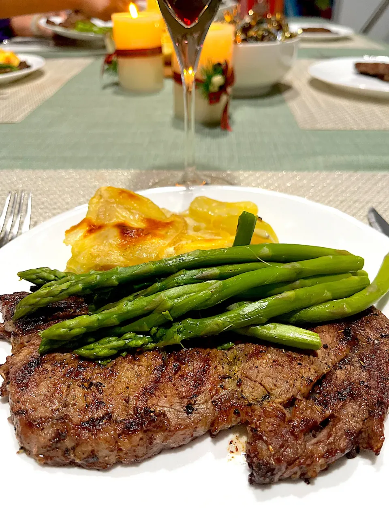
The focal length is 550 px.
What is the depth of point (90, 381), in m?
0.411
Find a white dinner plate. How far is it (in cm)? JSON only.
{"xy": [72, 31], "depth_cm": 108.1}
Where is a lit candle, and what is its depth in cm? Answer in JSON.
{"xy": [206, 64], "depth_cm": 71.4}
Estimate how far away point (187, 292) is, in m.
0.423
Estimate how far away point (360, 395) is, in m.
0.409
